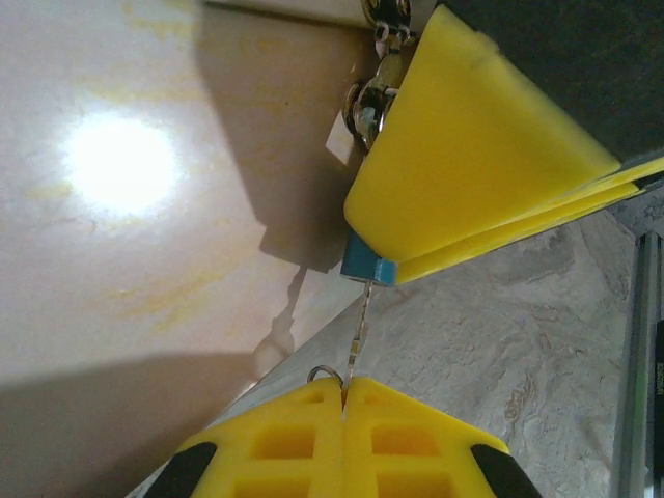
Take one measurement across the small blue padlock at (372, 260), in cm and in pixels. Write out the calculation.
Real size: about 1.1 cm
Edge pixels: (344, 253), (396, 266)
Size in the image = sqrt((396 - 344)^2 + (266 - 253)^2) = 54 px
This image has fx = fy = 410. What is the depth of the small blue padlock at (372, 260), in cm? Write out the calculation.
Depth = focal length * real size / size in the image = 410 * 1.1 / 54 = 8.4 cm
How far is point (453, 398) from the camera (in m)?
0.261
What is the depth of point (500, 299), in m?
0.341
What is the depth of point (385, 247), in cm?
7.7
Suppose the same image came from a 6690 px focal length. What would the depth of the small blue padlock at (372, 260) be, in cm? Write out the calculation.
Depth = focal length * real size / size in the image = 6690 * 1.1 / 54 = 136.3 cm
